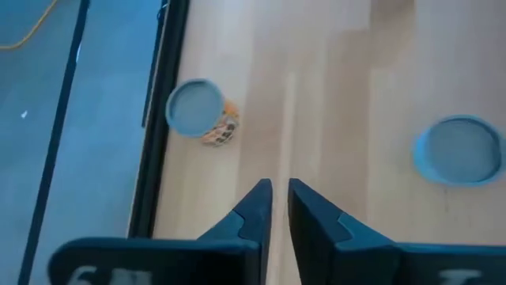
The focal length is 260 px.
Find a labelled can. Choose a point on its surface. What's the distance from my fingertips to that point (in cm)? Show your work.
Where the fingertips would meet: at (279, 189), depth ≈ 11.0 cm
Labelled can: at (201, 112), depth ≈ 27.1 cm
Forward = object depth − fingertip depth = 27.1 − 11.0 = 16.1 cm
Right of the fingertips ≈ -6.8 cm
Down from the fingertips ≈ -5.4 cm
Straight-line distance = √(forward² + right² + down²) = √(16.1² + (-6.8)² + (-5.4)²) = 18.3 cm
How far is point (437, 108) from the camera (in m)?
0.27
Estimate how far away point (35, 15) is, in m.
1.67
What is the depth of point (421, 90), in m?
0.28
